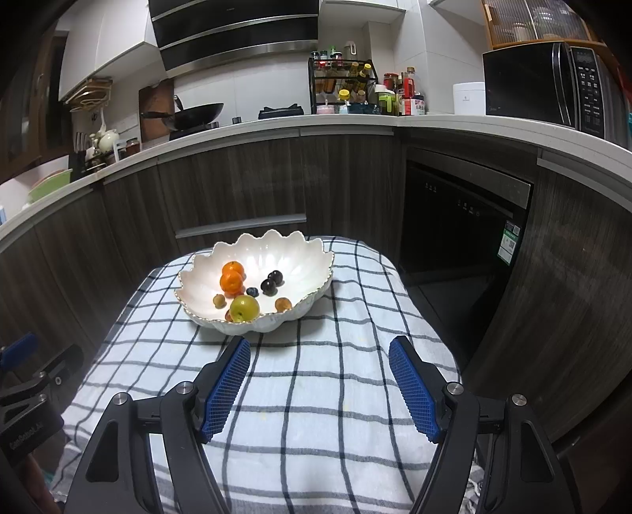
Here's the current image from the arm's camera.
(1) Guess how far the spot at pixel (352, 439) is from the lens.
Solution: 20.9cm
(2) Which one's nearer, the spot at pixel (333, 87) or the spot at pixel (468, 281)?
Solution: The spot at pixel (468, 281)
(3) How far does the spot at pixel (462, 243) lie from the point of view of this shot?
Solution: 56.6cm
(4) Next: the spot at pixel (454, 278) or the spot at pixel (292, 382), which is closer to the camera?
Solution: The spot at pixel (292, 382)
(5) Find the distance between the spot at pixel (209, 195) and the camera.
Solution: 86.1cm
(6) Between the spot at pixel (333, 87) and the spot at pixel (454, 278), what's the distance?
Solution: 111.5cm
